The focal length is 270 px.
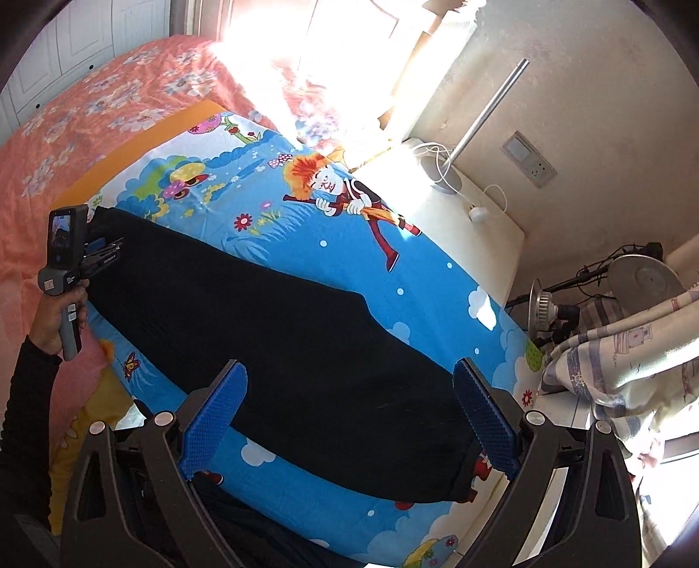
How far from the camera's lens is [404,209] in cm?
62.5

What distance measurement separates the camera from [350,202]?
54.3cm

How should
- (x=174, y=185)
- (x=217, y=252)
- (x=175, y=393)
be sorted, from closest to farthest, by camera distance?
(x=175, y=393) < (x=217, y=252) < (x=174, y=185)

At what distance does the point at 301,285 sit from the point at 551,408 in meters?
0.597

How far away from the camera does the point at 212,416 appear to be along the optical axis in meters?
0.076

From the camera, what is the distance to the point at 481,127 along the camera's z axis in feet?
2.056

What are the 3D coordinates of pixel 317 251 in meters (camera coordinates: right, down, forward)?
(-0.060, -0.066, 0.476)

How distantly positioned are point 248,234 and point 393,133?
2.000 ft

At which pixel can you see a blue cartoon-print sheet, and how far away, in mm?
[315, 244], 482 mm

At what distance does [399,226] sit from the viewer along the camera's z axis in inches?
21.79

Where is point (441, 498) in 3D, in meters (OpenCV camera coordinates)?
(0.160, 0.369, 0.349)

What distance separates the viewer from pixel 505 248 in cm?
69.6

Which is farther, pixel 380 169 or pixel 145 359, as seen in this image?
pixel 380 169

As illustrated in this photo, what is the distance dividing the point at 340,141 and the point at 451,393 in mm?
632

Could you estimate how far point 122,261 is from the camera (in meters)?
0.351

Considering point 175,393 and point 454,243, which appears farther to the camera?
point 454,243

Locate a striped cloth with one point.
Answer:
(621, 357)

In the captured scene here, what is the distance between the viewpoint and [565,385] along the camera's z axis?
1.302ft

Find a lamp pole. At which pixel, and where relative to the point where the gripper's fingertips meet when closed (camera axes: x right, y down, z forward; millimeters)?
(490, 105), offset (357, -508, 374)

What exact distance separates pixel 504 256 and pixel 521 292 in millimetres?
349
